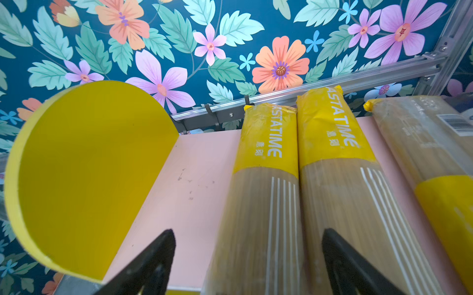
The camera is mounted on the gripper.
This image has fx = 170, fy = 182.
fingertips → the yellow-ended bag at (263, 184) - 6.7 centimetres
